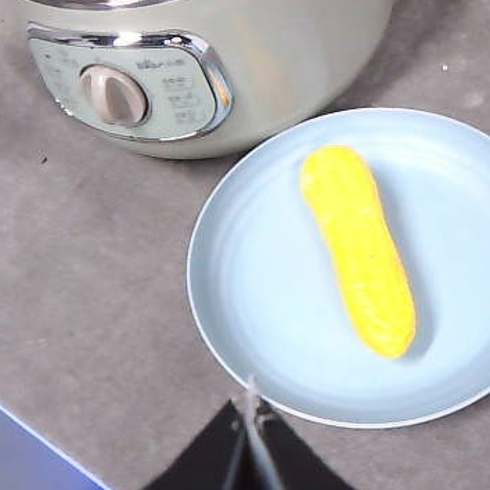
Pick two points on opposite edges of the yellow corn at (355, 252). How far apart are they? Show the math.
True size: about 3.3 cm
Endpoints: (332, 262), (392, 239)
Apparent size = sqrt((392 - 332)^2 + (262 - 239)^2) = 64 px
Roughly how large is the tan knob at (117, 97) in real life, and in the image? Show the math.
True size: about 3.9 cm
Endpoints: (94, 65), (136, 125)
Apparent size = sqrt((136 - 94)^2 + (125 - 65)^2) = 73 px
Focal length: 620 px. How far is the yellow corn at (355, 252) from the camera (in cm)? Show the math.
Distance = focal length * true size / apparent size = 620 * 3.3 / 64 = 32.0 cm
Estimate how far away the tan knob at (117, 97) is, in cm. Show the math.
Distance = focal length * true size / apparent size = 620 * 3.9 / 73 = 33.1 cm
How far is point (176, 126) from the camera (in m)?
0.368
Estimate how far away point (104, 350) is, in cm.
37.3
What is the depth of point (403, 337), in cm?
31.1
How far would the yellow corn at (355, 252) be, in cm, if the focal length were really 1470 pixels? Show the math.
Distance = focal length * true size / apparent size = 1470 * 3.3 / 64 = 75.8 cm
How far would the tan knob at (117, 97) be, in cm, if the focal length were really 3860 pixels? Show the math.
Distance = focal length * true size / apparent size = 3860 * 3.9 / 73 = 206.2 cm
